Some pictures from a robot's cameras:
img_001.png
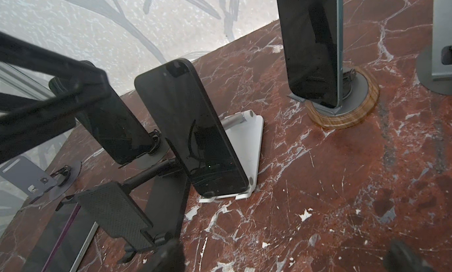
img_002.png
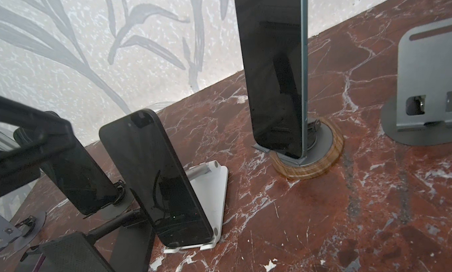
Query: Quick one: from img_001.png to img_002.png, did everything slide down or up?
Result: down
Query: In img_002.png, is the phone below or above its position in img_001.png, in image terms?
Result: below
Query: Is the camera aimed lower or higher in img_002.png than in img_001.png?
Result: higher
